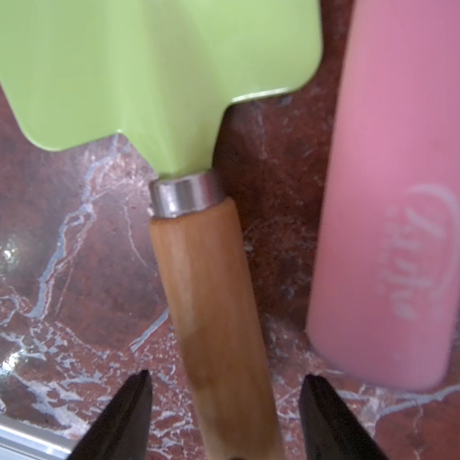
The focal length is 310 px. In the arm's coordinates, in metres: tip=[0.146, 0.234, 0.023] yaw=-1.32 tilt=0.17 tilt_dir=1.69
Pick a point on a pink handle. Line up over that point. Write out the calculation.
Pink handle: at (406, 170)
Going straight down, the gripper lands at: (226, 388)
Gap right in the picture ≈ 0.030 m
Gap up in the picture ≈ 0.071 m
Picture right, in the arm's axes = (cos(yaw), sin(yaw)) = (cos(-1.32), sin(-1.32)) = (0.248, -0.969)
Picture up, in the arm's axes = (-sin(yaw), cos(yaw)) = (0.969, 0.248)
Move = gap right × picture right + gap up × picture up = 0.030 × (0.248, -0.969) + 0.071 × (0.969, 0.248) = (0.076, -0.011) m
Target = tip + move = (0.146, 0.234) + (0.076, -0.011) = (0.222, 0.223) m
Length of the move = √(0.076² + (-0.011)²) = 0.077 m
Lined up before moving (within 0.02 m)? 0.077 ≥ 0.02, so no
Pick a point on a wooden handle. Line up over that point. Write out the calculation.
Wooden handle: at (213, 295)
Going straight down, the gripper lands at: (226, 388)
Gap right in the picture ≈ -0.003 m
Gap up in the picture ≈ 0.038 m
Picture right, in the arm's axes = (cos(yaw), sin(yaw)) = (cos(-1.32), sin(-1.32)) = (0.248, -0.969)
Picture up, in the arm's axes = (-sin(yaw), cos(yaw)) = (0.969, 0.248)
Move = gap right × picture right + gap up × picture up = -0.003 × (0.248, -0.969) + 0.038 × (0.969, 0.248) = (0.036, 0.012) m
Target = tip + move = (0.146, 0.234) + (0.036, 0.012) = (0.182, 0.246) m
Length of the move = √(0.036² + 0.012²) = 0.038 m
Lined up before moving (within 0.02 m)? 0.038 ≥ 0.02, so no
